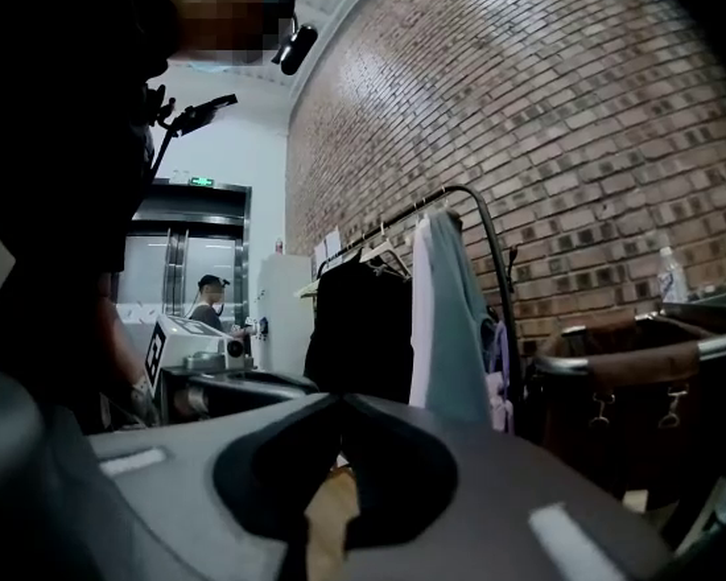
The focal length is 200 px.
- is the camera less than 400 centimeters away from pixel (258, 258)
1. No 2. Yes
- 2
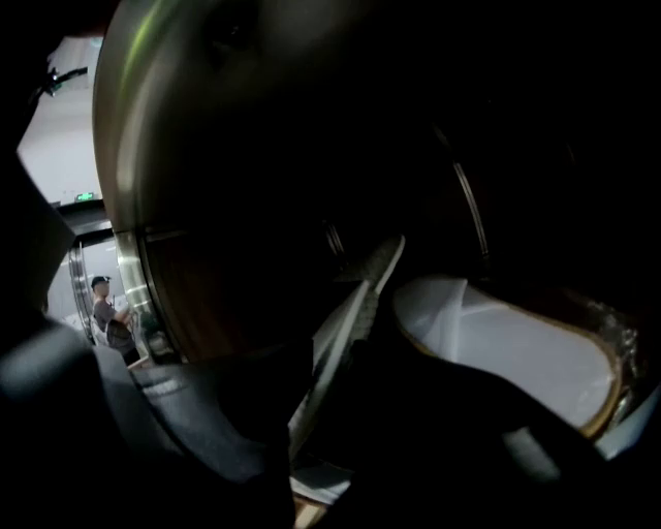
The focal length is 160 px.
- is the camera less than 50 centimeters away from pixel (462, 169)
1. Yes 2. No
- 1
